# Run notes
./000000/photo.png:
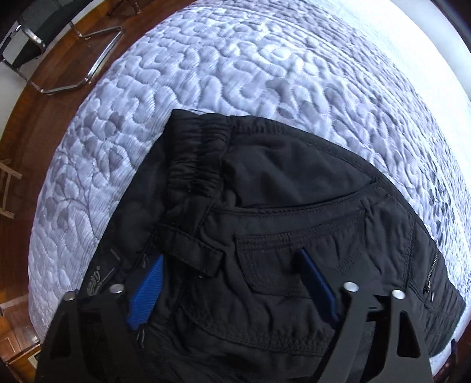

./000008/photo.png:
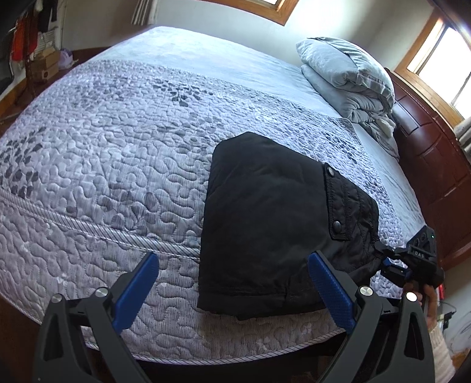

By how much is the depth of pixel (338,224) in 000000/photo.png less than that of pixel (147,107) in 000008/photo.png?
240 millimeters.
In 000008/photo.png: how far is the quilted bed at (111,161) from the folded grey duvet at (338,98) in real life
Roughly 1126 millimeters.
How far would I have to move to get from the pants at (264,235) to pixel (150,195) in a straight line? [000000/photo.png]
Roughly 80 millimeters.
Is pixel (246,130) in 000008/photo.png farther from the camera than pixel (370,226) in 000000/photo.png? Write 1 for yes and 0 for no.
1
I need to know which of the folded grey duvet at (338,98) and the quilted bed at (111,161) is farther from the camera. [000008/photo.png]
The folded grey duvet.
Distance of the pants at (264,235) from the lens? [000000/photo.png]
Roughly 113 millimeters.
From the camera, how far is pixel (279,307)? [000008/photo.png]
Roughly 162 millimeters.
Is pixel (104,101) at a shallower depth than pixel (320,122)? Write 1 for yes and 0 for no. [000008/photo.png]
1
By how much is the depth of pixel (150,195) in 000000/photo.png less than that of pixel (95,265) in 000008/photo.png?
49 millimeters.
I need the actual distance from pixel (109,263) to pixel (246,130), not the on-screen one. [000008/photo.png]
Roughly 389 millimeters.
